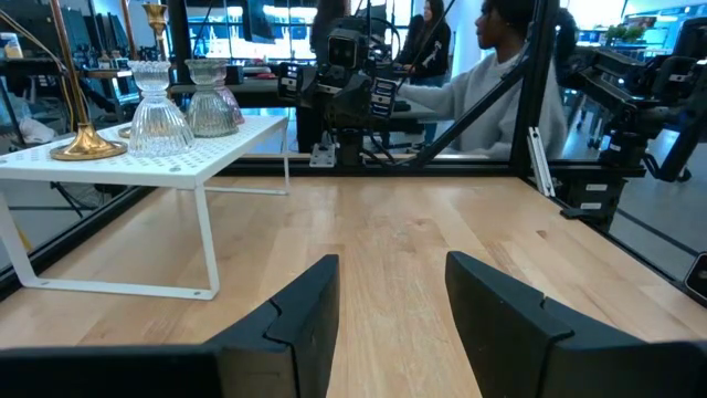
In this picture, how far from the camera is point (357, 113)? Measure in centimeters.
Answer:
52.2 centimeters
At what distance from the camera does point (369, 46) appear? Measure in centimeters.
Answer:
61.1 centimeters
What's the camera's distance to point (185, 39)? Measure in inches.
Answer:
38.9 inches
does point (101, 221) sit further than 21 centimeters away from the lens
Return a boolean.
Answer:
True
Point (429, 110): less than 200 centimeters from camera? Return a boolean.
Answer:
True
